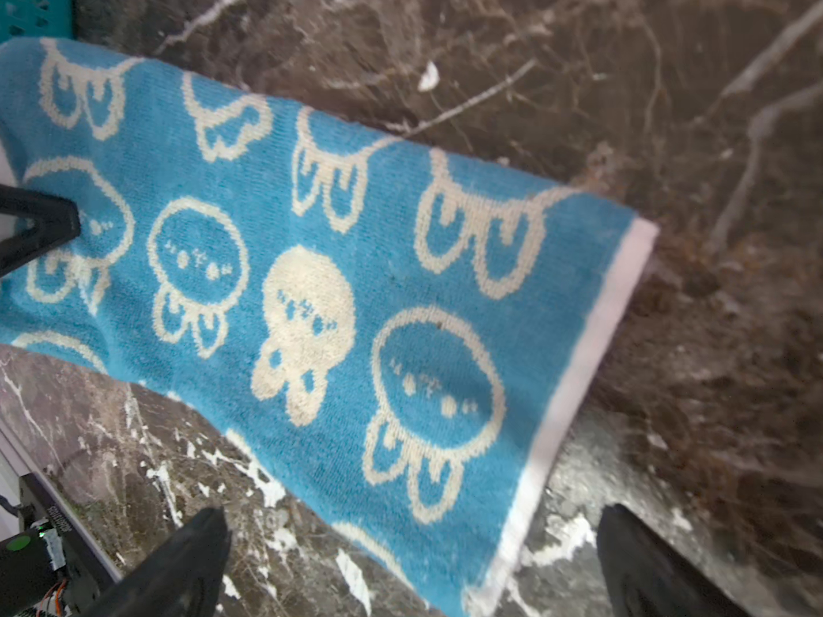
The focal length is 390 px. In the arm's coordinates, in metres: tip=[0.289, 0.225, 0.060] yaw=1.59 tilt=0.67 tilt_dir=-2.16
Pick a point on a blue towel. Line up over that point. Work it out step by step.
Blue towel: at (316, 272)
Spot straight below the gripper: (467, 464)
Gap right in the picture ≈ -0.061 m
Gap up in the picture ≈ 0.057 m
Picture right, in the arm's axes = (cos(yaw), sin(yaw)) = (cos(1.59), sin(1.59)) = (-0.019, 1.000)
Picture up, in the arm's axes = (-sin(yaw), cos(yaw)) = (-1.000, -0.019)
Move = gap right * picture right + gap up * picture up = -0.061 * (-0.019, 1.000) + 0.057 * (-1.000, -0.019) = (-0.056, -0.062) m
Goal = tip + move = (0.289, 0.225) + (-0.056, -0.062) = (0.233, 0.163) m
Length of the move = sqrt((-0.056)^2 + (-0.062)^2) = 0.084 m
Lined up before the move (within 0.02 m)? 0.084 >= 0.02, so no
